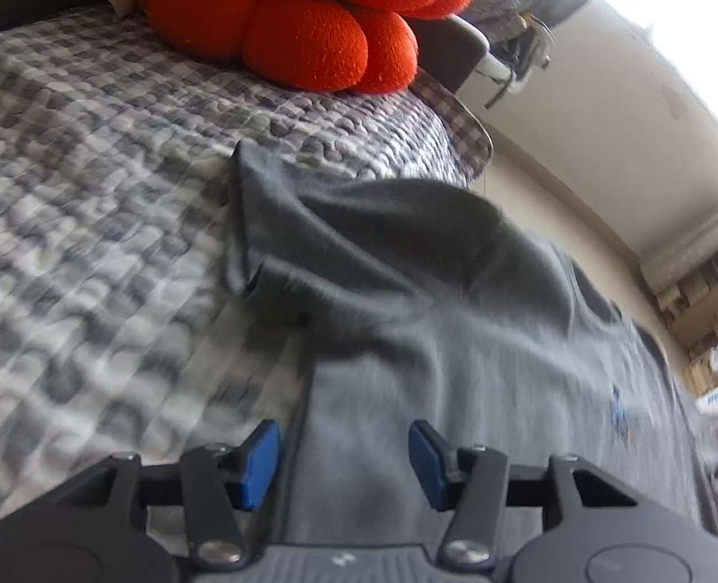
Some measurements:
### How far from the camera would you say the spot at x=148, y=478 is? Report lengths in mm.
81

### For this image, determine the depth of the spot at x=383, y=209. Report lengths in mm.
261

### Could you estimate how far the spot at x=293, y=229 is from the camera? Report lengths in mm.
230

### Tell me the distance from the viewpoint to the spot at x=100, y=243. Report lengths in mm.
189

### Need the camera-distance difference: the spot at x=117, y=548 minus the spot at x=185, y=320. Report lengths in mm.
-136

